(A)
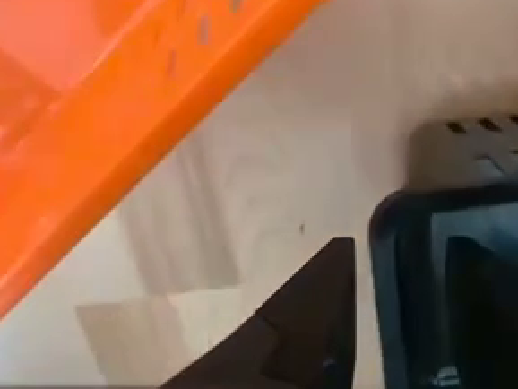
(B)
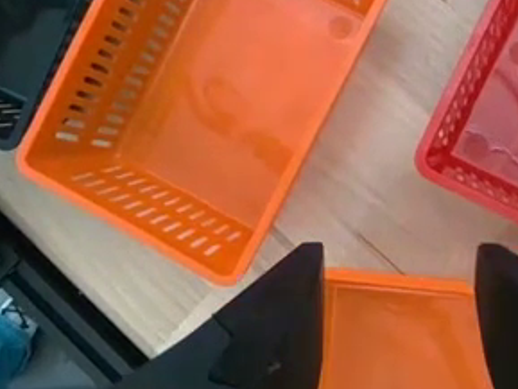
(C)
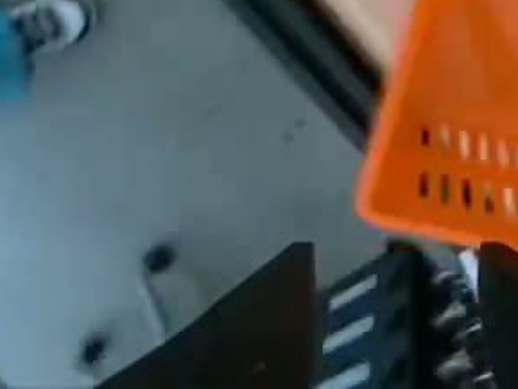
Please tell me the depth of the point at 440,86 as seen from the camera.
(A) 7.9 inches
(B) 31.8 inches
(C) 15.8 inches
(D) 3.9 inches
A
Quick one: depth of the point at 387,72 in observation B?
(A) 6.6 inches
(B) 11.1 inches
B
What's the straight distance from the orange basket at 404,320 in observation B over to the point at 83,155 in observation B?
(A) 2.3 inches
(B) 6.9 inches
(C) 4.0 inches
B
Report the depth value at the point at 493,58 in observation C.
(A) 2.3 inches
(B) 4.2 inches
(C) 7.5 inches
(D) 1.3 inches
C
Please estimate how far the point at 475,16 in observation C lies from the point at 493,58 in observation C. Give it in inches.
0.6 inches.
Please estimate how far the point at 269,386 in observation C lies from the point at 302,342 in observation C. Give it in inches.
0.7 inches.
